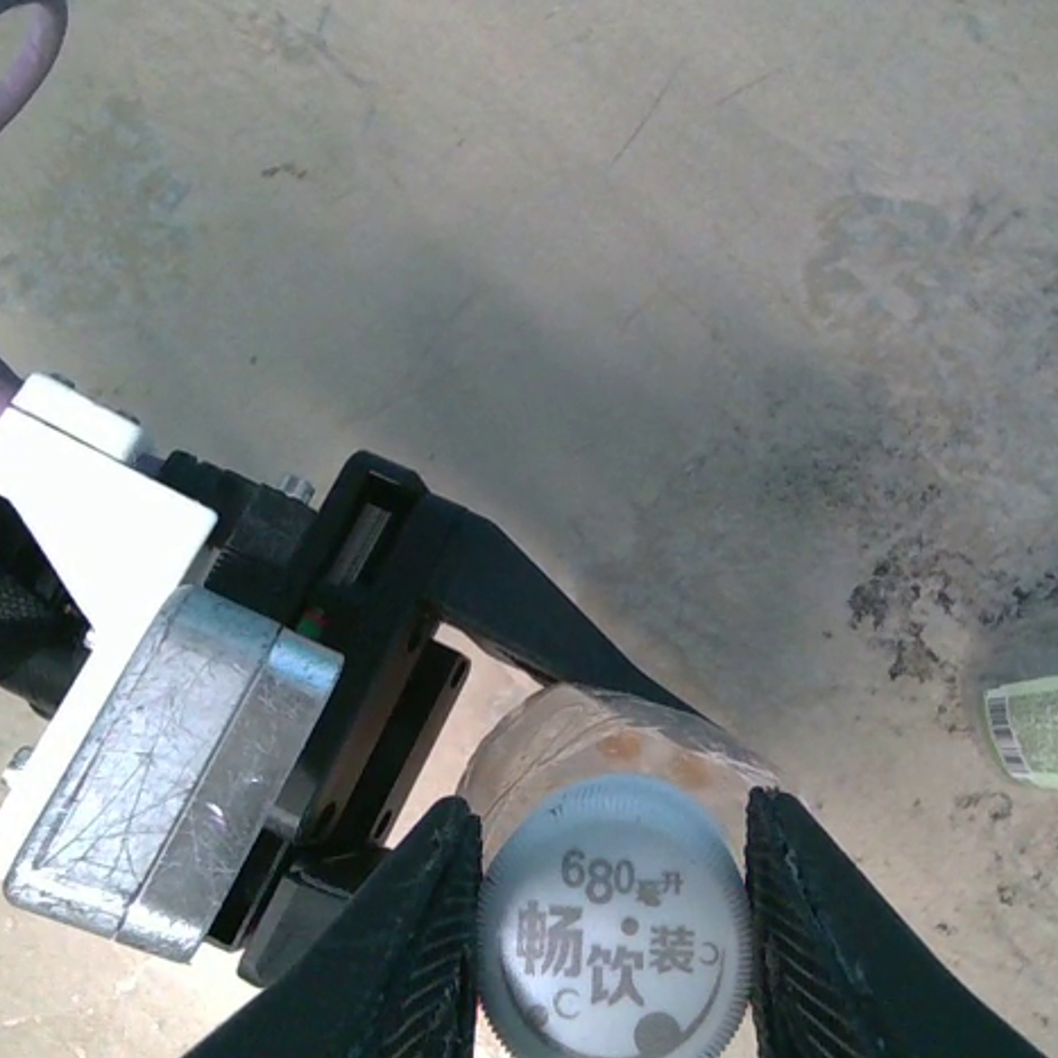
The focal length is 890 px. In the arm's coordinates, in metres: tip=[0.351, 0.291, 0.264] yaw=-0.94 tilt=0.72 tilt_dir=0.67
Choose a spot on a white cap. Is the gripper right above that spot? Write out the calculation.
White cap: pixel (615, 952)
Going straight down, the gripper lands at: (616, 841)
Error right in the image ~ 0.000 m
Error up in the image ~ -0.011 m
Image right, in the arm's axes = (cos(yaw), sin(yaw)) = (cos(-0.94), sin(-0.94)) = (0.590, -0.808)
Image up, in the arm's axes = (-sin(yaw), cos(yaw)) = (0.808, 0.590)
Move = error right * image right + error up * image up = 0.000 * (0.590, -0.808) + (-0.011) * (0.808, 0.590) = (-0.009, -0.006) m
Target = tip + move = (0.351, 0.291) + (-0.009, -0.006) = (0.342, 0.285) m
Distance to move = sqrt((-0.009)**2 + (-0.006)**2) = 0.011 m
Lined up (within 0.02 m)? 0.011 < 0.02, so yes
